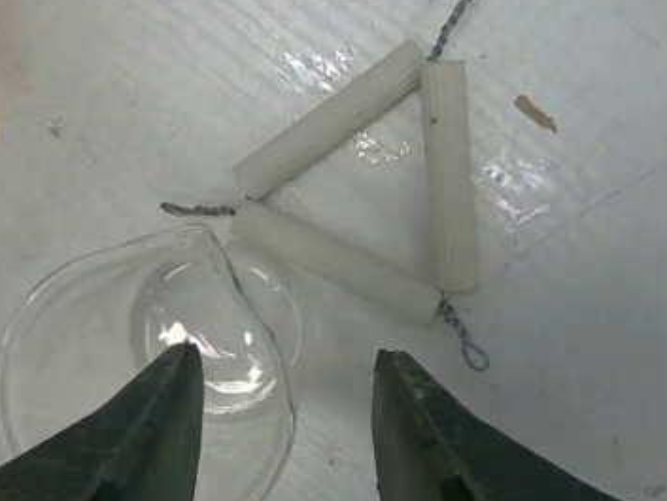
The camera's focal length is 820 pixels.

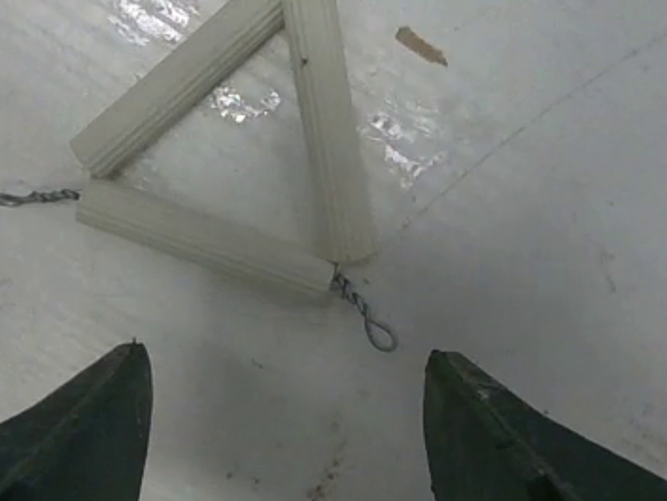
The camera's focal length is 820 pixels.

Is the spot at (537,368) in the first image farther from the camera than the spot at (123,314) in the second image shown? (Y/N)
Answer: Y
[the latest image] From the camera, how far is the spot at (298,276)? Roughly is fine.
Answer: about 7 in
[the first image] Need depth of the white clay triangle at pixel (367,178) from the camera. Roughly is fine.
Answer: about 8 in
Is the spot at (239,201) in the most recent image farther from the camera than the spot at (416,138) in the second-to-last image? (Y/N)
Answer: N
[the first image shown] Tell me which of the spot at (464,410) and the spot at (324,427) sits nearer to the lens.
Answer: the spot at (464,410)
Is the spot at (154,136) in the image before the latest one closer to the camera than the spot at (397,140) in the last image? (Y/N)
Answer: N
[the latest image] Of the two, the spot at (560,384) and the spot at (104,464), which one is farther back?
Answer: the spot at (560,384)
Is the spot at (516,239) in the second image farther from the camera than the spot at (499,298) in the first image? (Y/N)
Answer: N
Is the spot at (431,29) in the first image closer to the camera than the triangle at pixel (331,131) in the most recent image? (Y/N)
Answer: N
